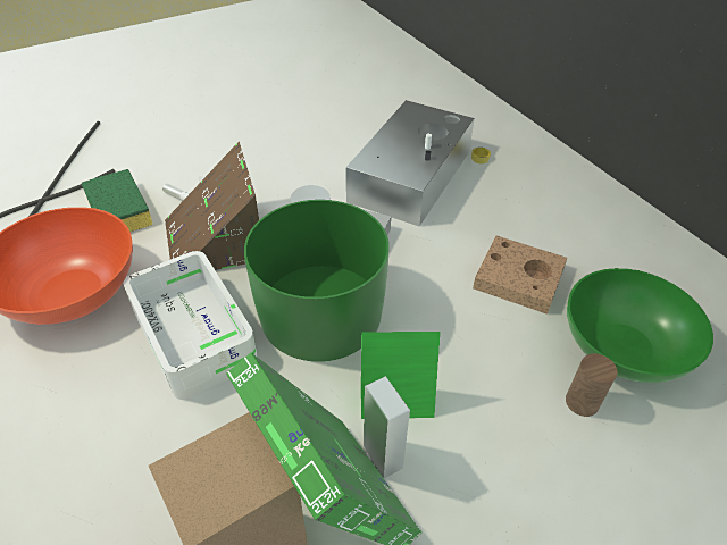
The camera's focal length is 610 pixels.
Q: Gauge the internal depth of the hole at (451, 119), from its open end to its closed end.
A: Around 4mm
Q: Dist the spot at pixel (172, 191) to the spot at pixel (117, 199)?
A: Around 80mm
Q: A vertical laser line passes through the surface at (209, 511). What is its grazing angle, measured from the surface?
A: Around 90 degrees
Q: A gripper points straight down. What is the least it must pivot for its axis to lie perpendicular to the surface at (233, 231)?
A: Around 90 degrees
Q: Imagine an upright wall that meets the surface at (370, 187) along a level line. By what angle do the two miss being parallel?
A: Around 0 degrees
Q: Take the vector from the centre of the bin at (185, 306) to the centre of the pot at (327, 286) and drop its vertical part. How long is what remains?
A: Around 157mm
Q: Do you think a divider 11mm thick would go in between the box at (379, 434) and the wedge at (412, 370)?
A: Yep
